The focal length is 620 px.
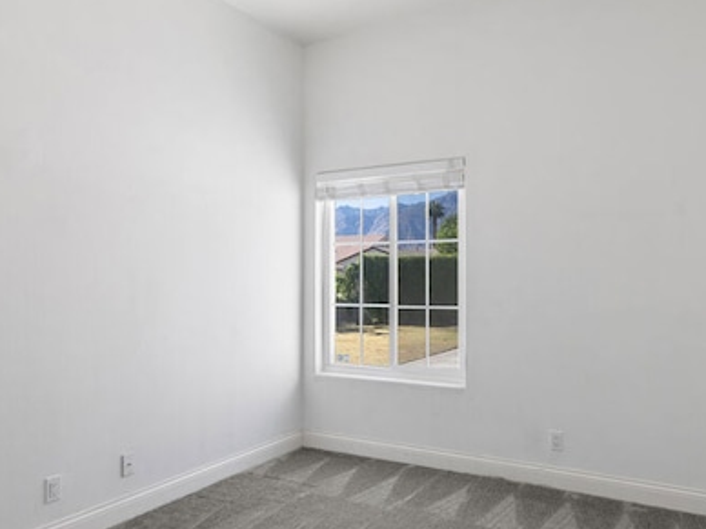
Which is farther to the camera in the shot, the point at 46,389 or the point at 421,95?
the point at 421,95

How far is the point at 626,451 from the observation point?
3.41 metres

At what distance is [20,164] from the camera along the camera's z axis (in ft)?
9.50

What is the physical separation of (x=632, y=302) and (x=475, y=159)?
4.26ft

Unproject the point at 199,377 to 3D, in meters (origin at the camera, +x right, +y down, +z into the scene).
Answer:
(-0.92, 0.68, 3.75)

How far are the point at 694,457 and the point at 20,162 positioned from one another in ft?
12.1

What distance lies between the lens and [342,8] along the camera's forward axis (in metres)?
4.12

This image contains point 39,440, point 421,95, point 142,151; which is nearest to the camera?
point 39,440

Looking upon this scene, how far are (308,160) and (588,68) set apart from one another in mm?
2044

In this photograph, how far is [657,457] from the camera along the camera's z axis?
3.32 m

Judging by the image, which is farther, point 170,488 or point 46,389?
point 170,488

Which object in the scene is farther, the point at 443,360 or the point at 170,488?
the point at 443,360

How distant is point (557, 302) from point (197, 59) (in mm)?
2609

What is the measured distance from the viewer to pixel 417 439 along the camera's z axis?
4.09 metres

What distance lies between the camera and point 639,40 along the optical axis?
3472mm

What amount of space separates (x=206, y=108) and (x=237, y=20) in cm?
68

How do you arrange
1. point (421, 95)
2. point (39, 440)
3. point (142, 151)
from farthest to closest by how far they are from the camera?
point (421, 95)
point (142, 151)
point (39, 440)

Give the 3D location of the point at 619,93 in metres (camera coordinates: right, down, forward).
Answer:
(1.52, -0.97, 3.51)

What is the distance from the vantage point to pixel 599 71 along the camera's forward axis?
3569 millimetres

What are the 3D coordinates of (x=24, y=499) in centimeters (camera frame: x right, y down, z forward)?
(-149, 107, 284)

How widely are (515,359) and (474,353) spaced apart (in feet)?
0.90

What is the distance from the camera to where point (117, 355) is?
3.29 meters

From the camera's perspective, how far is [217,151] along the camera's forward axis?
3.96 m
